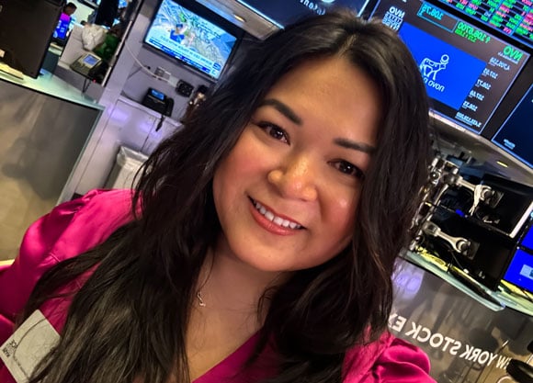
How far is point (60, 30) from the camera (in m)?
4.38
